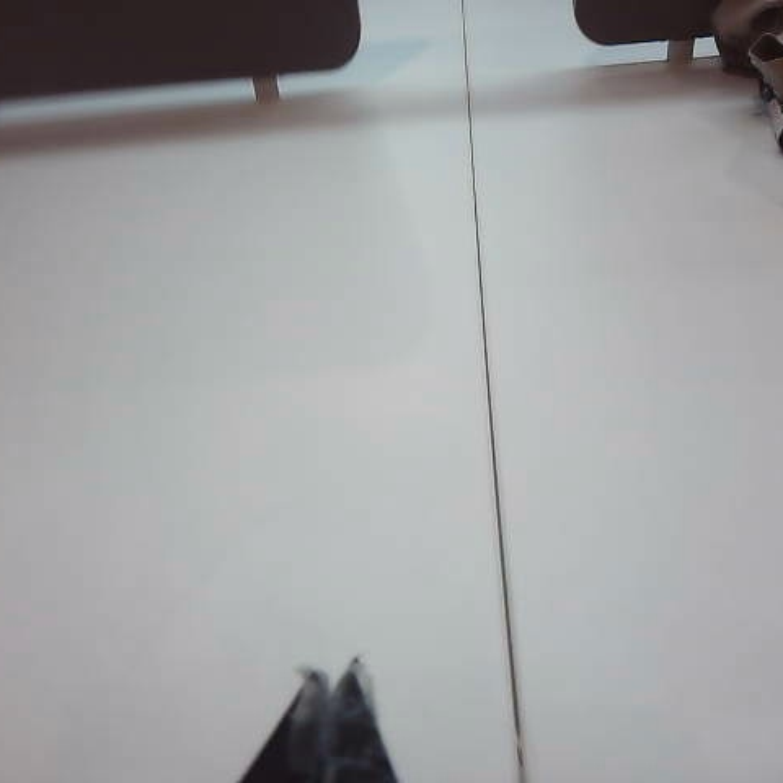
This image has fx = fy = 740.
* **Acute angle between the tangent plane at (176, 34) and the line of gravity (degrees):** 3
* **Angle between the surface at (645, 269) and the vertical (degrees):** 90
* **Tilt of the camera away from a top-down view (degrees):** 53
